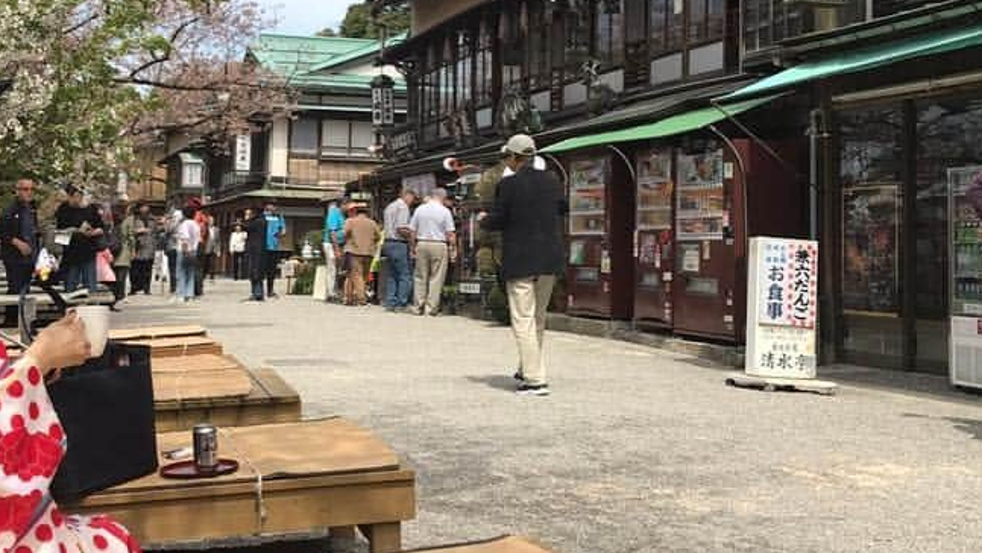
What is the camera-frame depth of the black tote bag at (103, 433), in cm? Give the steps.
Opposite edges: (108, 344), (108, 490)
True size across the view ≈ 34.9 cm
Size in pixels = 490 - 344 = 146 px
Focal length ≈ 1180 px
Distance = focal length * true size / size in pixels = 1180 * 34.9 / 146 = 282.1 cm
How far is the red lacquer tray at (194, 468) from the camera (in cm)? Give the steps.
Opposite edges: (160, 468), (238, 468)
True size across the view ≈ 24.3 cm
Size in pixels = 238 - 160 = 78 px
Distance = focal length * true size / size in pixels = 1180 * 24.3 / 78 = 367.6 cm
